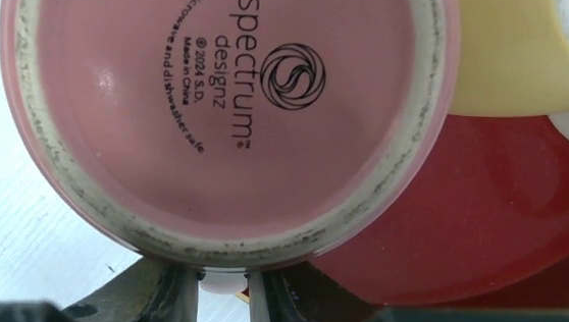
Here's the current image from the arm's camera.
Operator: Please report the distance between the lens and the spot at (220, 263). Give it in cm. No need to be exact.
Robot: 9 cm
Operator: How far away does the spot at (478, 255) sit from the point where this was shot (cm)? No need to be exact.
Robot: 23 cm
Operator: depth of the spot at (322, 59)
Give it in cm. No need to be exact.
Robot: 9 cm
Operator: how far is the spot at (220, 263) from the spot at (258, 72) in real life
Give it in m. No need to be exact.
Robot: 0.04 m
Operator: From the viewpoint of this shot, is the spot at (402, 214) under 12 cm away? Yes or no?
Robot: no
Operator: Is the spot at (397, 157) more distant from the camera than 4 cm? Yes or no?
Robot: yes
